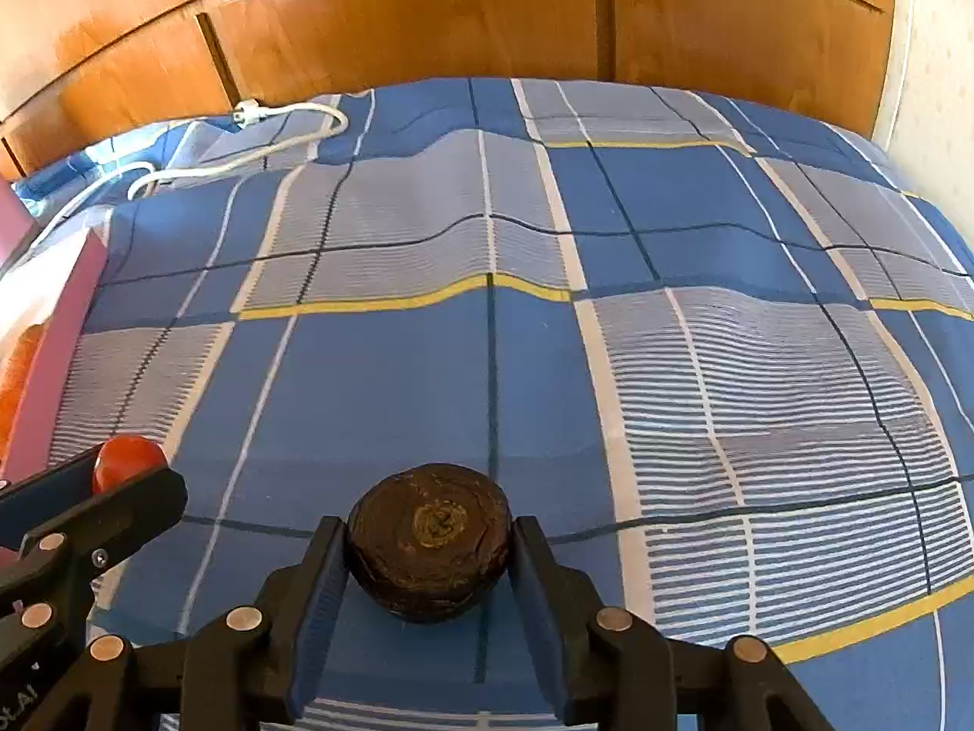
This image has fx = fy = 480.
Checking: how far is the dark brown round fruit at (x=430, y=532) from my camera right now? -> ~4.3 inches.
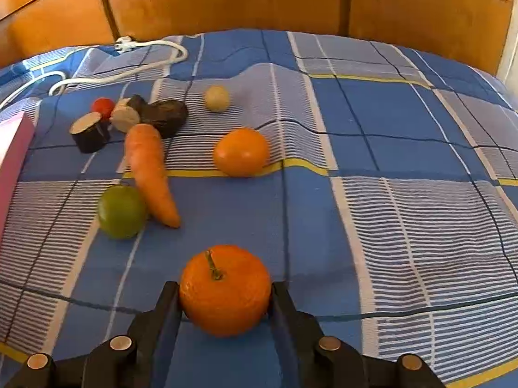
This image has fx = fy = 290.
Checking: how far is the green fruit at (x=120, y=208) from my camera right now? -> ~6.3 inches.
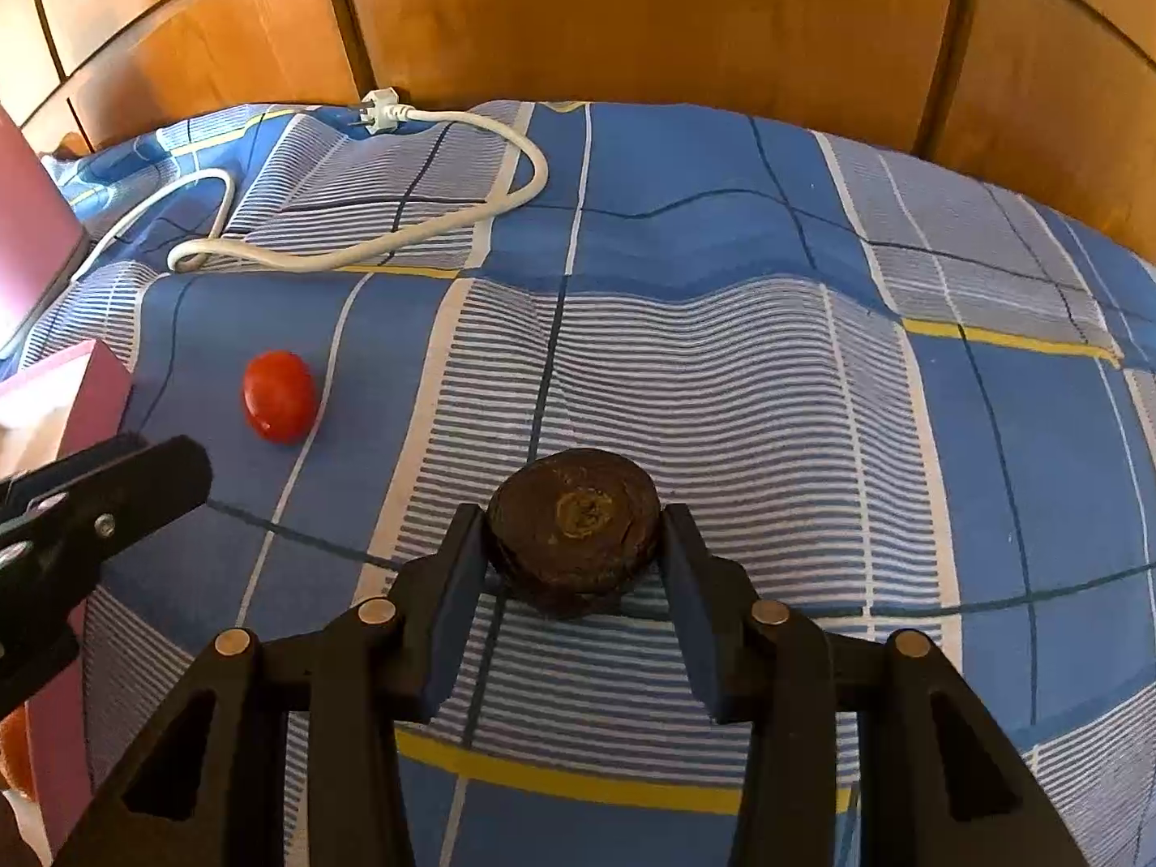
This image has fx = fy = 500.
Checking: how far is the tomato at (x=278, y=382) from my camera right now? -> ~5.5 inches.
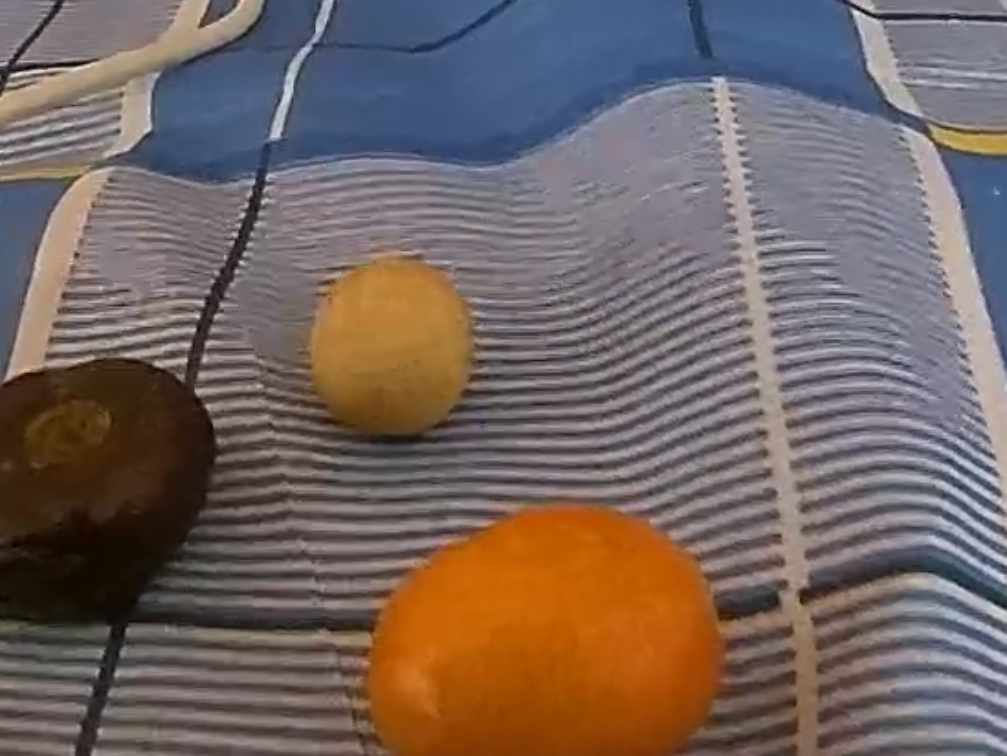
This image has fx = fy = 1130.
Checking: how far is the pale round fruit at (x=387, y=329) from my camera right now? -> ~6.2 inches.
